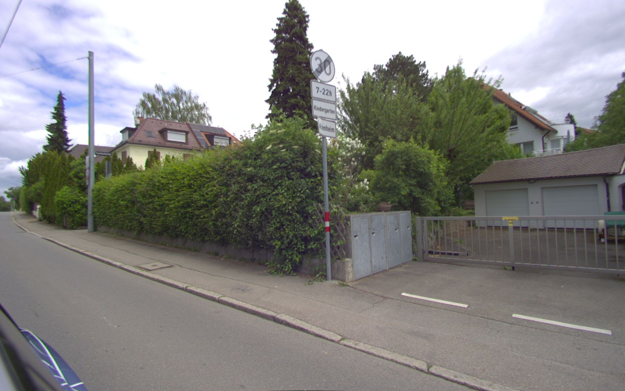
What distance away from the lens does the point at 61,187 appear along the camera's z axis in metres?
22.1

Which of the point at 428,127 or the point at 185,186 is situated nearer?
the point at 185,186

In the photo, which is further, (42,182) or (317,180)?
(42,182)

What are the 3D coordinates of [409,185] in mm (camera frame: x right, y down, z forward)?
(2904, -243, 9232)

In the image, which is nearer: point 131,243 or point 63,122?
point 131,243

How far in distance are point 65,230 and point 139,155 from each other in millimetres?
16368

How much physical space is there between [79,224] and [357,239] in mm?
20185

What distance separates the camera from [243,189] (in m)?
7.33

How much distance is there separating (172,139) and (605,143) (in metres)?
38.4

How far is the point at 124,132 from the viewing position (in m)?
37.1

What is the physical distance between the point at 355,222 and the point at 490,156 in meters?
10.3

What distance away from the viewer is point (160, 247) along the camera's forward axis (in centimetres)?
1067

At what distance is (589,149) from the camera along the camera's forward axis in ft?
55.7

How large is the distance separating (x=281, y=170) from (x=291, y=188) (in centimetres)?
44

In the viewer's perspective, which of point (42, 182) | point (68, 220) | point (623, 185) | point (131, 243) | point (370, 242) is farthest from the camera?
point (42, 182)

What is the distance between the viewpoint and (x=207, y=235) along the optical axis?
352 inches

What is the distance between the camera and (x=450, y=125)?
46.3 ft

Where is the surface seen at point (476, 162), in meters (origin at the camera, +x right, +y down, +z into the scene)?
(8.22, -1.54, 15.85)

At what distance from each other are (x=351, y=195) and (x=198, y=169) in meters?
4.32

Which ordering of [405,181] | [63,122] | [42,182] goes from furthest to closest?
1. [63,122]
2. [42,182]
3. [405,181]

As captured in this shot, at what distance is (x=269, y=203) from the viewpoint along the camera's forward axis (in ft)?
21.9

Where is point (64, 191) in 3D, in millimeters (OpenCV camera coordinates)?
(-14919, -153, 19914)

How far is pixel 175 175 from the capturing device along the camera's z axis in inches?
396
